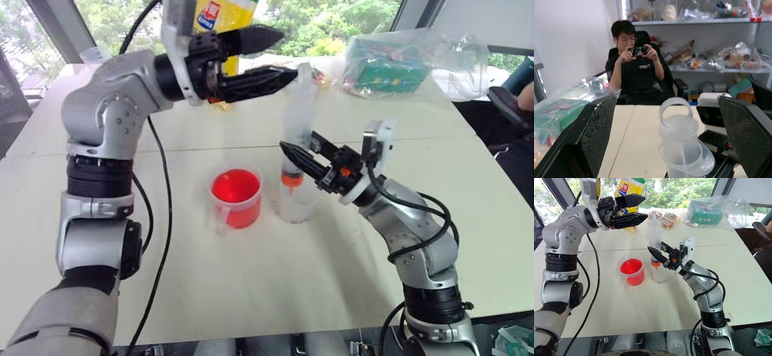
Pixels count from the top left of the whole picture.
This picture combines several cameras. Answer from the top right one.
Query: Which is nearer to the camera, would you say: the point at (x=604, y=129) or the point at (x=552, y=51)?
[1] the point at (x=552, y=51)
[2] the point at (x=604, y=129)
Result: 2
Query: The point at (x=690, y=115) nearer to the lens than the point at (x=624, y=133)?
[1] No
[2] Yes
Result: 2
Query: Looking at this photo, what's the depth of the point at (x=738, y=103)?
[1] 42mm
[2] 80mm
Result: 2
